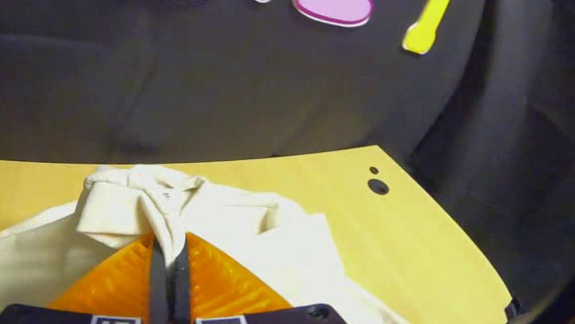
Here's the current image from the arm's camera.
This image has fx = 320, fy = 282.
the depth at the surface at (201, 140), in cm? Digits only.
48.3

How much is the distance from the surface at (121, 93) to the surface at (334, 53), in cm? Digits only.
31.5

How far off is the surface at (334, 53) from whoever took this picture, in cm? Digits only.
44.3

what is distance of the surface at (95, 84) to the camera
In cm, please. Digits only.
30.9

From the camera's point of view, which is nearer: the surface at (304, 107) or the surface at (121, 93)?
surface at (121, 93)

